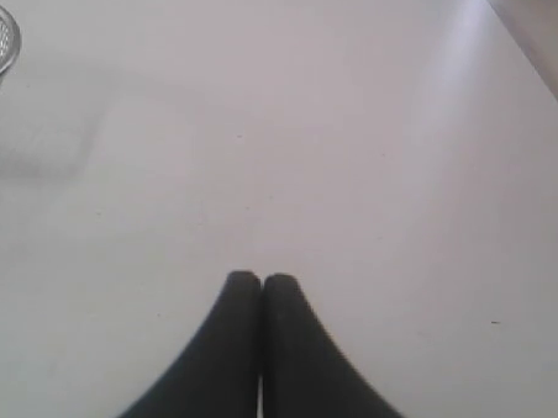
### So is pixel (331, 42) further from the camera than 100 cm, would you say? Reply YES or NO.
NO.

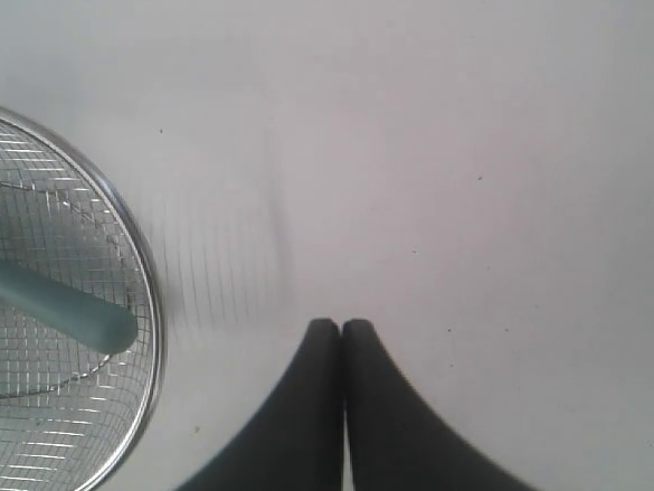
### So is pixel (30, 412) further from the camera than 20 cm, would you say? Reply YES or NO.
YES.

